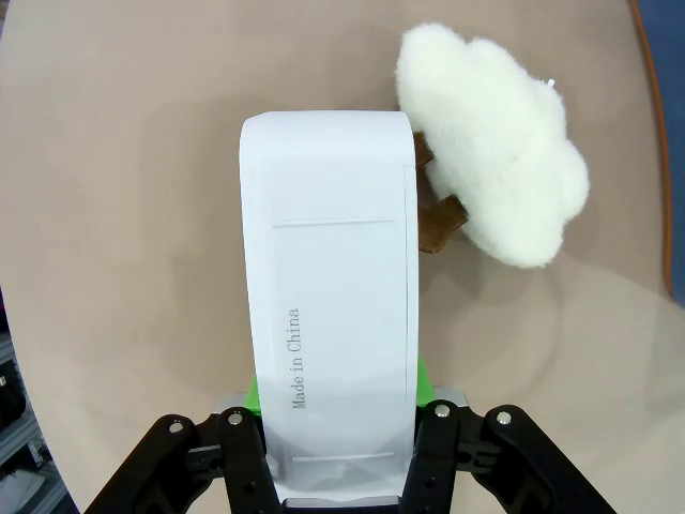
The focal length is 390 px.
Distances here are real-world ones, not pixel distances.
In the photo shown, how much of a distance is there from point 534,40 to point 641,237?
0.124m

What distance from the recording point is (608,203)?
0.564ft

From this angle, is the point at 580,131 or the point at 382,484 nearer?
the point at 382,484

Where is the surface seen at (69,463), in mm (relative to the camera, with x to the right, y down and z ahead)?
(-188, 138, 194)

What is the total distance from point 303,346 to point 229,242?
86mm

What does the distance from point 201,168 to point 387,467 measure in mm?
145

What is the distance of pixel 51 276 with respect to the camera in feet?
0.569

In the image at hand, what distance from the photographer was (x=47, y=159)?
163 millimetres

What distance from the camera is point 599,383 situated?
189mm

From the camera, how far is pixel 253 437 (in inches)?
3.76

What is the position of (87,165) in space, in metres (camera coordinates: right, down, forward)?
(-0.130, -0.050, 0.165)

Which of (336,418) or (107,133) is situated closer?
(336,418)

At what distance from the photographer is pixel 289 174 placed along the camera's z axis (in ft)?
0.321

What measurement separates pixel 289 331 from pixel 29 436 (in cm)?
154.9

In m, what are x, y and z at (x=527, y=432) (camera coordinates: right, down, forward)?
(0.051, 0.046, 0.091)

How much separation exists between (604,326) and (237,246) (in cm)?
20.1

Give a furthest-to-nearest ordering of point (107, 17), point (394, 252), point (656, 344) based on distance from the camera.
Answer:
point (656, 344), point (107, 17), point (394, 252)

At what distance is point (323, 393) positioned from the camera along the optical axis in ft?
0.348

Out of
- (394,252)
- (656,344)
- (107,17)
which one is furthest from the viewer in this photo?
(656,344)

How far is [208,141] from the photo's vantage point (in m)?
0.165

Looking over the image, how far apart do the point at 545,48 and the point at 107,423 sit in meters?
0.320

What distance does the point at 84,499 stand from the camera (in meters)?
0.200

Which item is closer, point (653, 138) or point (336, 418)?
point (336, 418)
